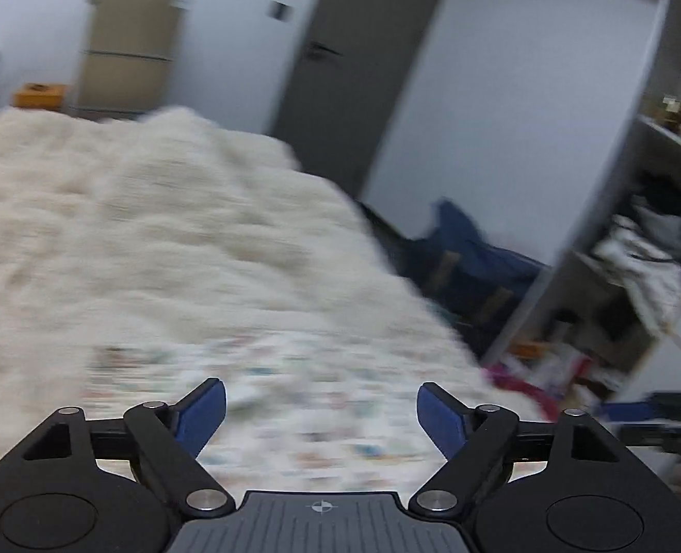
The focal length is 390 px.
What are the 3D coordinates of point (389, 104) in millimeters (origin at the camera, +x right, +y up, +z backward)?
(330, 1141, -2411)

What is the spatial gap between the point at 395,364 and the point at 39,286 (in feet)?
1.337

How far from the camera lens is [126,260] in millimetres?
400

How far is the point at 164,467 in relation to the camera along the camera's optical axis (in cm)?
6.6

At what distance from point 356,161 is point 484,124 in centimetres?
97.6

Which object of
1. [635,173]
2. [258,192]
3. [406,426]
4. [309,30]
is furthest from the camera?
[309,30]

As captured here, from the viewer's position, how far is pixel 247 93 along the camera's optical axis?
195.1cm

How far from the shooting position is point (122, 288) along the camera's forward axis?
0.360 meters

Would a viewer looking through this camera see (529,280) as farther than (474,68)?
No

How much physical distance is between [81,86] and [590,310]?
6.788ft

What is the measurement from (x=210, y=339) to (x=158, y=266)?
0.502 feet

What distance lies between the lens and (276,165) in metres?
0.840

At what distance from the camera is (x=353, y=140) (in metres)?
2.468

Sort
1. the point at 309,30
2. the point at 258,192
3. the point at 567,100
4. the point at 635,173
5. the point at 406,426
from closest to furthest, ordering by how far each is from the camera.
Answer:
the point at 406,426
the point at 258,192
the point at 635,173
the point at 567,100
the point at 309,30

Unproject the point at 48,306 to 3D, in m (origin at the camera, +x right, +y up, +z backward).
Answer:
(-0.291, -0.026, -0.310)

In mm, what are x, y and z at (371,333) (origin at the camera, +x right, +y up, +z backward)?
(42, -78, -529)

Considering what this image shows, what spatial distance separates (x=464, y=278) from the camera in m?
1.420

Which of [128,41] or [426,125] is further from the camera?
[426,125]

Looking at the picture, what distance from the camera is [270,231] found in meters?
0.546

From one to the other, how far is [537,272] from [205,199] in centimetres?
119.1

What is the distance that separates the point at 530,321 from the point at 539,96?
1149 millimetres

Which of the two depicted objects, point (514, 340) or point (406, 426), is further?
point (514, 340)

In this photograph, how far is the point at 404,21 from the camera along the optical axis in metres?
2.039
